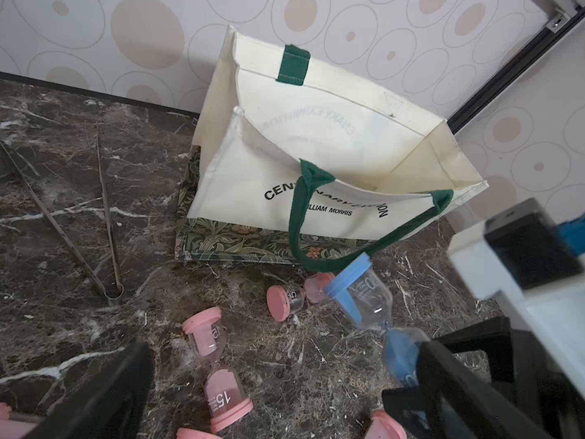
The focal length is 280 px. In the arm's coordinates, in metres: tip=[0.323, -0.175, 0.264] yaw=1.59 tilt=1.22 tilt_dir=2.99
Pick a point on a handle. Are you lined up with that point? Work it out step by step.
Handle: pixel (315, 177)
Going straight down, the gripper lands at: (171, 422)
Gap right in the image ≈ 0.049 m
Gap up in the image ≈ 0.141 m
Image right, in the arm's axes = (cos(yaw), sin(yaw)) = (cos(1.59), sin(1.59)) = (-0.019, 1.000)
Image up, in the arm's axes = (-sin(yaw), cos(yaw)) = (-1.000, -0.019)
Move = gap right × image right + gap up × image up = 0.049 × (-0.019, 1.000) + 0.141 × (-1.000, -0.019) = (-0.142, 0.046) m
Goal = tip + move = (0.323, -0.175) + (-0.142, 0.046) = (0.181, -0.129) m
Length of the move = √((-0.142)² + 0.046²) = 0.149 m
Lined up (within 0.02 m)? 0.149 ≥ 0.02, so no
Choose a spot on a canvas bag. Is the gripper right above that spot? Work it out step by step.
Canvas bag: pixel (301, 129)
Going straight down, the gripper lands at: (171, 422)
Gap right in the image ≈ 0.080 m
Gap up in the image ≈ 0.309 m
Image right, in the arm's axes = (cos(yaw), sin(yaw)) = (cos(1.59), sin(1.59)) = (-0.019, 1.000)
Image up, in the arm's axes = (-sin(yaw), cos(yaw)) = (-1.000, -0.019)
Move = gap right × image right + gap up × image up = 0.080 × (-0.019, 1.000) + 0.309 × (-1.000, -0.019) = (-0.311, 0.074) m
Goal = tip + move = (0.323, -0.175) + (-0.311, 0.074) = (0.012, -0.101) m
Length of the move = √((-0.311)² + 0.074²) = 0.320 m
Lined up (within 0.02 m)? 0.320 ≥ 0.02, so no
